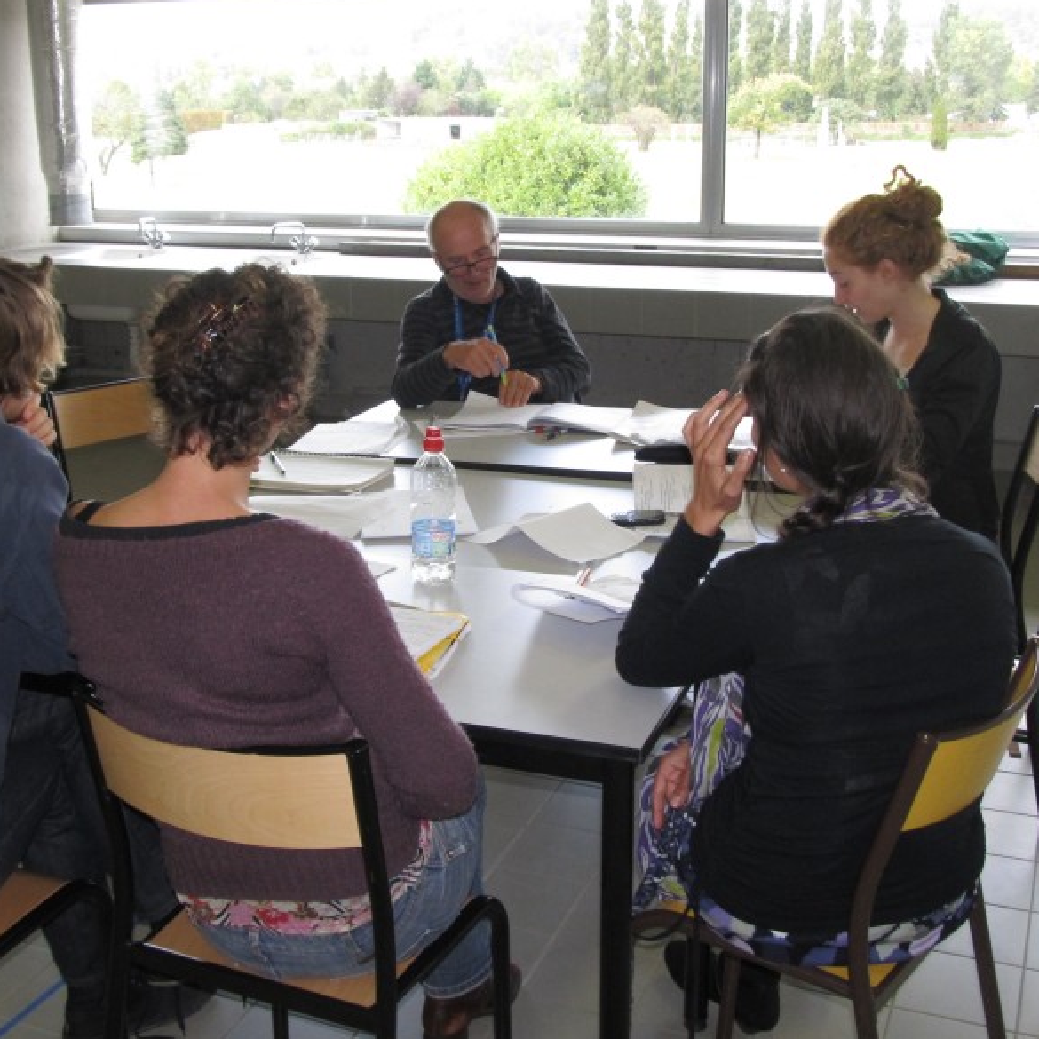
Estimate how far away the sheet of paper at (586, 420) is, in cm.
322.3
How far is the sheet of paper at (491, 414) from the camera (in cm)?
326.0
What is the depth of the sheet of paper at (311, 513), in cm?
256.8
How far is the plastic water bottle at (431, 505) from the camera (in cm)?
236.5
